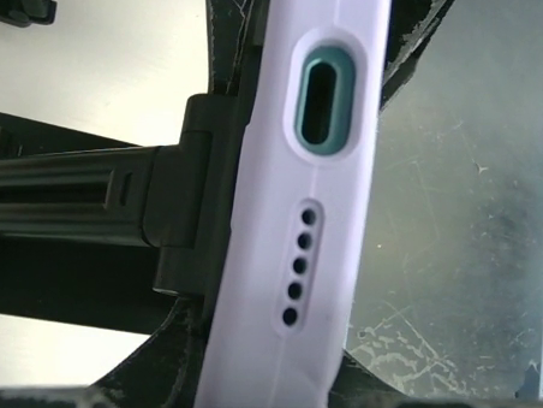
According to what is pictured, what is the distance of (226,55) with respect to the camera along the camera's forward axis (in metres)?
0.129

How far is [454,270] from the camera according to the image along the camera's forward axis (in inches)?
22.45

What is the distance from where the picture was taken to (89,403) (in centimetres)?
3.6

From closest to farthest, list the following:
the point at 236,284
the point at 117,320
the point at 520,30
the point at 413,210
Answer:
the point at 236,284 < the point at 117,320 < the point at 413,210 < the point at 520,30

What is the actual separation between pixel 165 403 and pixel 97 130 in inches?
12.83

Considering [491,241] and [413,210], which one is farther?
[491,241]

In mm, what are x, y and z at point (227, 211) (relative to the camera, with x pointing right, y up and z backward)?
(-9, -2, -110)

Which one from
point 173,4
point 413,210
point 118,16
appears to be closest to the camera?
point 118,16

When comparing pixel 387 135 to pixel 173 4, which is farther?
pixel 387 135

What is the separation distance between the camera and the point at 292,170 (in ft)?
0.251

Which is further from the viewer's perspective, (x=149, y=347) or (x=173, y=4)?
(x=173, y=4)

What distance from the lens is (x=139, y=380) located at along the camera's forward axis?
0.077 meters

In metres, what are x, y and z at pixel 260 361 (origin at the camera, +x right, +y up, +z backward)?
(-0.002, -0.022, -0.071)

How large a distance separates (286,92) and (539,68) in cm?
74.0

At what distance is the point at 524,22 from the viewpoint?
696 millimetres

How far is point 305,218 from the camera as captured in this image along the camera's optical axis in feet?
0.252

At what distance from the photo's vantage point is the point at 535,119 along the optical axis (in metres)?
0.691

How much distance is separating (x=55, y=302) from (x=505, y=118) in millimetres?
613

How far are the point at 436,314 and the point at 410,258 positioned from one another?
0.072 metres

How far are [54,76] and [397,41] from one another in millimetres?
291

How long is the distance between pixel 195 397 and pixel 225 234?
4.0 cm

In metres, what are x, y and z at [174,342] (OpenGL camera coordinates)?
(-0.018, -0.026, -0.095)

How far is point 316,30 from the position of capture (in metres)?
0.082
